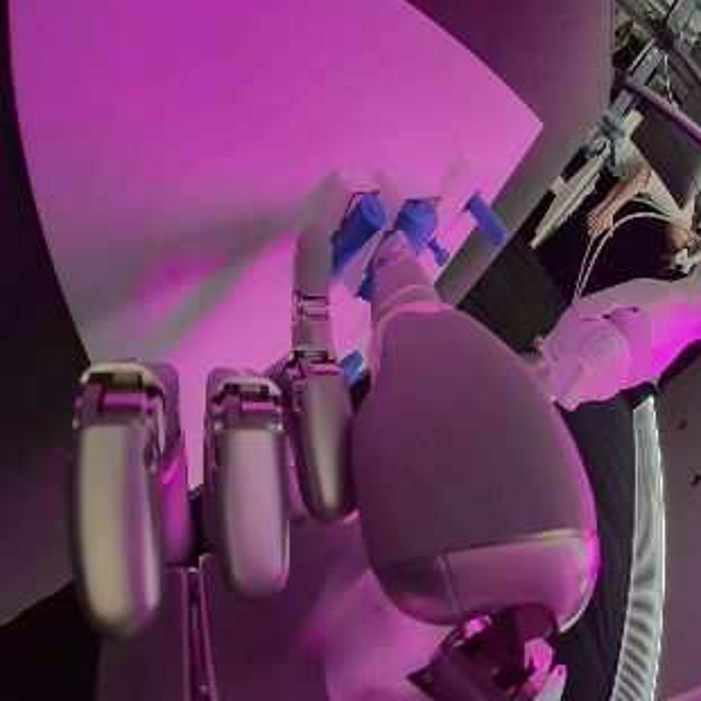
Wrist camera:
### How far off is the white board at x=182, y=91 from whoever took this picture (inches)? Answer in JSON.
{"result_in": 2.5}

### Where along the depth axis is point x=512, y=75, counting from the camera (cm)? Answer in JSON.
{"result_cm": 15.7}

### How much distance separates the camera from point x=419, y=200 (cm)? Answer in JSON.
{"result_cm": 15.4}

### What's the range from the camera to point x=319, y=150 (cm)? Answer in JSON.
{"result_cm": 11.3}

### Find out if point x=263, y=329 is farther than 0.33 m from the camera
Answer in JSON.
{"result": false}

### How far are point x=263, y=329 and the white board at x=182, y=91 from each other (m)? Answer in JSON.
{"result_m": 0.129}

